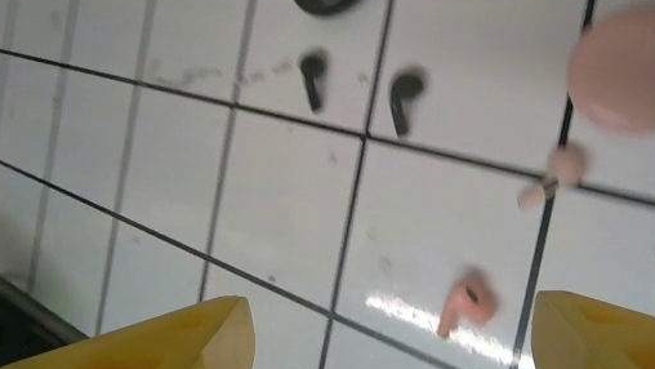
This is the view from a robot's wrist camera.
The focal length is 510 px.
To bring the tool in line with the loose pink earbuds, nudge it right.
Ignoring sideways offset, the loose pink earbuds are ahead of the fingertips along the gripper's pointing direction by 10.5 cm.
